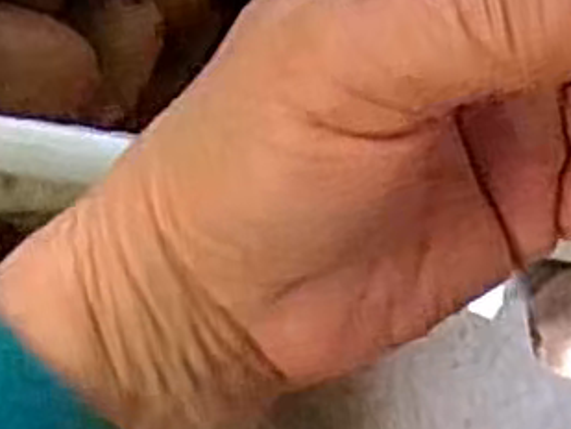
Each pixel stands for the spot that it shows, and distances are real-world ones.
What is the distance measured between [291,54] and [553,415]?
0.487 metres

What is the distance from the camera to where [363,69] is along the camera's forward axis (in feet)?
0.674

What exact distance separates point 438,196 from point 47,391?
0.285ft

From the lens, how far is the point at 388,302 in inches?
9.70

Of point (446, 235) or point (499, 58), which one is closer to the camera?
point (499, 58)

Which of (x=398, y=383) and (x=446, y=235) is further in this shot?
(x=398, y=383)

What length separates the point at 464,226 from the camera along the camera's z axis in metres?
0.256

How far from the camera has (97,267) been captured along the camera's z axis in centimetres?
23.4

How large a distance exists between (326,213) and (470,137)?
54 millimetres

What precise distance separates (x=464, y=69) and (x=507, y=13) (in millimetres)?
12

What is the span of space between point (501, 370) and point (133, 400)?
17.46 inches

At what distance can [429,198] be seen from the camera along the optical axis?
0.250 meters

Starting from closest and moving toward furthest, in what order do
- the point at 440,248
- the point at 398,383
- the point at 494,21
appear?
the point at 494,21 → the point at 440,248 → the point at 398,383

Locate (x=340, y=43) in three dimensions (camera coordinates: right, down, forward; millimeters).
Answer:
(9, -29, 206)

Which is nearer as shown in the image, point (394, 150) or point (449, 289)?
point (394, 150)

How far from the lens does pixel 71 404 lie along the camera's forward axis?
0.233 metres

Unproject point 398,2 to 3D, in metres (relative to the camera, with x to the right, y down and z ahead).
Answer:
(0.019, -0.035, 0.203)

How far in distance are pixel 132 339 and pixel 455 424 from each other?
17.47 inches

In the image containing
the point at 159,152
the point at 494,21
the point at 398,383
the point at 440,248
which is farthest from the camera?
the point at 398,383

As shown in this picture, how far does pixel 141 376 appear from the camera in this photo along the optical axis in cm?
23.6

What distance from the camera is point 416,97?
20.6 cm

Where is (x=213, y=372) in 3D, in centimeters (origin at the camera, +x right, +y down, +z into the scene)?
(-1.4, 3.1, 24.3)

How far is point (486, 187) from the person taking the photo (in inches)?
10.25
